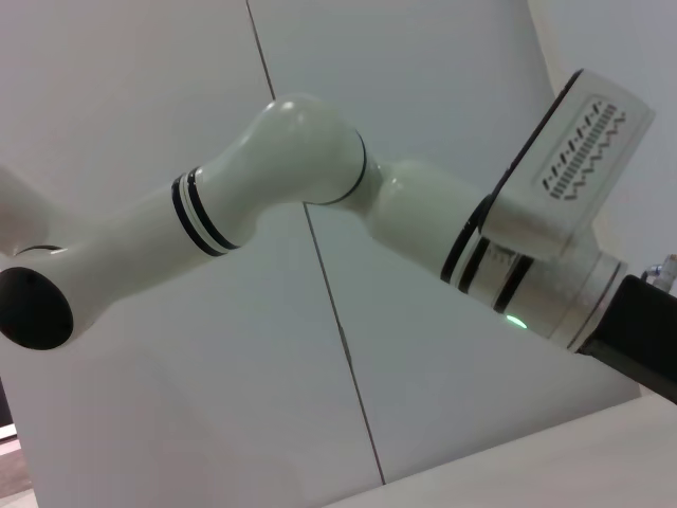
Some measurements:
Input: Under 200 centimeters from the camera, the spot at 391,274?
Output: yes
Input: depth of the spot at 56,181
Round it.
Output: approximately 74 centimeters
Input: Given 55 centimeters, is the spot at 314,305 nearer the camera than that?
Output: no
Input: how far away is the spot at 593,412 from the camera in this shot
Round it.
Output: approximately 87 centimeters
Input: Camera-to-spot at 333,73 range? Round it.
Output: approximately 80 centimeters
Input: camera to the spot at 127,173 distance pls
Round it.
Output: approximately 75 centimeters
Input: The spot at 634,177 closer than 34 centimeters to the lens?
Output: no
